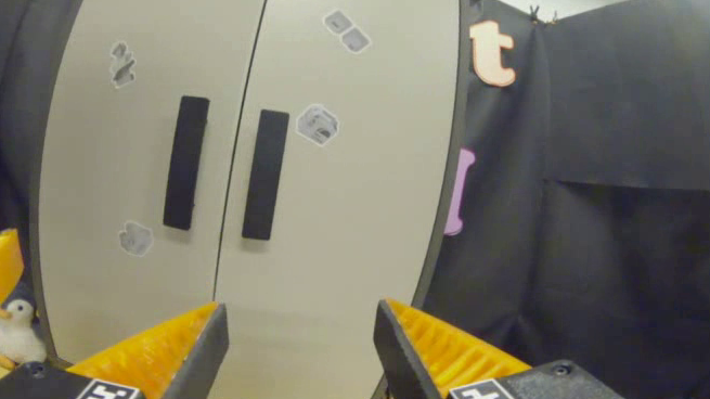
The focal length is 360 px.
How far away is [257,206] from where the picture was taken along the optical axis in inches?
12.40

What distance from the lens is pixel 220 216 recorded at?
31.4 cm

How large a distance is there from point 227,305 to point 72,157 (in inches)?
9.52

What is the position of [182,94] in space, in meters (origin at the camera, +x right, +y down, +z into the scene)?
(-0.163, -0.113, 0.287)

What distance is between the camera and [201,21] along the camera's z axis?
10.97 inches

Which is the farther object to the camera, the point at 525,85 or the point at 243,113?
the point at 525,85

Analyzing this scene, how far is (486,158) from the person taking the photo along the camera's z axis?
1060mm

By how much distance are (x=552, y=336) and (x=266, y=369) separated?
1063 millimetres

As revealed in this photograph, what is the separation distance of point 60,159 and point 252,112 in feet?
0.716

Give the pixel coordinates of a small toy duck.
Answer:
(14, 331)

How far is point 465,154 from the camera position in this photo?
3.459 ft

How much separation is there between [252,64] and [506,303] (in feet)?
3.854

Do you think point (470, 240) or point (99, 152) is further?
point (470, 240)

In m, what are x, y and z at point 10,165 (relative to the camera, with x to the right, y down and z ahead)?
(-0.739, -0.064, 0.465)

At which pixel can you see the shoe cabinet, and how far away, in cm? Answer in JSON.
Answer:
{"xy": [249, 152], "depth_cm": 31.2}

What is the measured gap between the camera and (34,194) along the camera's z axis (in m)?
0.255

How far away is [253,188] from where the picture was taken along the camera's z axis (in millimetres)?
311

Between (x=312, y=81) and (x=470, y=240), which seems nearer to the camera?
(x=312, y=81)

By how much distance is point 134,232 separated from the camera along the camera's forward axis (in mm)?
295
